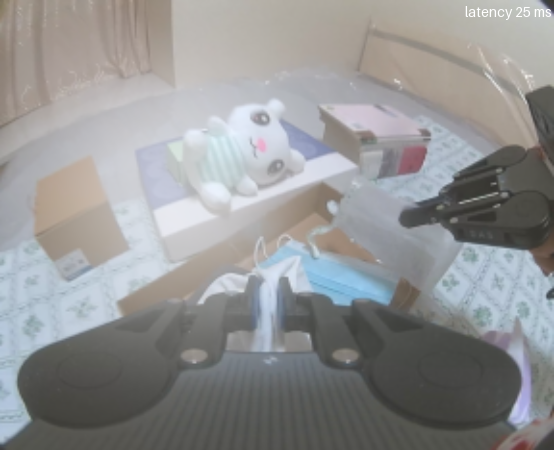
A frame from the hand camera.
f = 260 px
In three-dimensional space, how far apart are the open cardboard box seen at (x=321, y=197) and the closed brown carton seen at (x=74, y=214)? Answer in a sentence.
The direct distance between the open cardboard box seen at (x=321, y=197) and the closed brown carton seen at (x=74, y=214) works out to 36.7 centimeters.
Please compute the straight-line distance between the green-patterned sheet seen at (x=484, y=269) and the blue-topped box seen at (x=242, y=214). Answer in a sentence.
In the real scene, the green-patterned sheet seen at (x=484, y=269) and the blue-topped box seen at (x=242, y=214) are separated by 45.1 centimeters, point to point.
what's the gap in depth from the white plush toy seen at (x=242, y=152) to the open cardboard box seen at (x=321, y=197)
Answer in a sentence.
Compared with the white plush toy seen at (x=242, y=152), the open cardboard box seen at (x=321, y=197) is farther from the lens by 7.3 centimeters.
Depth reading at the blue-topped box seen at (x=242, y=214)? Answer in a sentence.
From the lens, the blue-topped box seen at (x=242, y=214) is about 36.2 centimeters away.
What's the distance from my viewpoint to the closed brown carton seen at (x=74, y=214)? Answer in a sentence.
In this image, the depth of the closed brown carton seen at (x=74, y=214) is roughly 26.5 centimeters.
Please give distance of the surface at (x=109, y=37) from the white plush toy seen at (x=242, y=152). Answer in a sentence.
The direct distance between the surface at (x=109, y=37) and the white plush toy seen at (x=242, y=152) works out to 162.7 centimeters.
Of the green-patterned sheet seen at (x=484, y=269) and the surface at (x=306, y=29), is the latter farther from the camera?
yep
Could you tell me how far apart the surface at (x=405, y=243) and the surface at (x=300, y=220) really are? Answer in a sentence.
The straight-line distance between the surface at (x=405, y=243) and the surface at (x=300, y=220) is 19.9 centimeters.
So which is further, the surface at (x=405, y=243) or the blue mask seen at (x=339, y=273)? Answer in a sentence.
Measured from the camera, the farther of the surface at (x=405, y=243) and the blue mask seen at (x=339, y=273) is the blue mask seen at (x=339, y=273).
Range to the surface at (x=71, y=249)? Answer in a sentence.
The surface at (x=71, y=249) lies at roughly 27.9 centimeters from the camera.
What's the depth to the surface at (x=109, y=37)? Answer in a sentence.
Looking through the camera, the surface at (x=109, y=37) is about 108.6 centimeters away.
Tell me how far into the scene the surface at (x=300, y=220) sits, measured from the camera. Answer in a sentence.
Seen from the camera, the surface at (x=300, y=220) lies at a depth of 41.2 centimeters.
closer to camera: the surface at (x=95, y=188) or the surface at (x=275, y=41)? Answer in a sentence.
Between the surface at (x=95, y=188) and the surface at (x=275, y=41), the one more in the foreground is the surface at (x=95, y=188).
